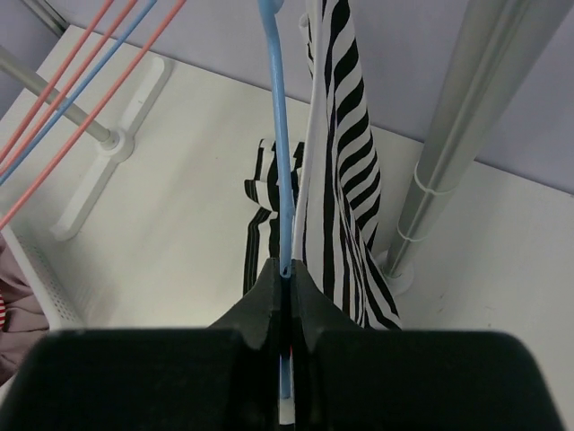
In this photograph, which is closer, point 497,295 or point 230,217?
point 497,295

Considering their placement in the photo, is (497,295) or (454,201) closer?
(497,295)

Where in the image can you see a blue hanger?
(280, 135)

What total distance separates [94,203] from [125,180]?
0.215 feet

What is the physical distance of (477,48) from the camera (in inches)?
3.52

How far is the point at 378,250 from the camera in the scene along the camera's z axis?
50.1 cm

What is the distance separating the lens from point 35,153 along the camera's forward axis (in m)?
0.659

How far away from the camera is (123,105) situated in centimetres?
65.5

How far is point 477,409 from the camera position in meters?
0.029

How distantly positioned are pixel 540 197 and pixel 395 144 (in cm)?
21.4

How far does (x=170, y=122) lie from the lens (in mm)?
628

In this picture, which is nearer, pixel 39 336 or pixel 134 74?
pixel 39 336

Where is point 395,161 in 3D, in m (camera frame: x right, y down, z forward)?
(0.161, -0.089, 0.536)

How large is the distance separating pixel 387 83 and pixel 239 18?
0.713ft

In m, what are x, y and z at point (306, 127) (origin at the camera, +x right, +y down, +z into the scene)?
(0.026, -0.150, 0.579)

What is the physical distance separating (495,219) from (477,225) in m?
0.026

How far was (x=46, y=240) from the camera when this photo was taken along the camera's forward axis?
1.970 ft

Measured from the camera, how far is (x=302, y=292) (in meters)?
0.101
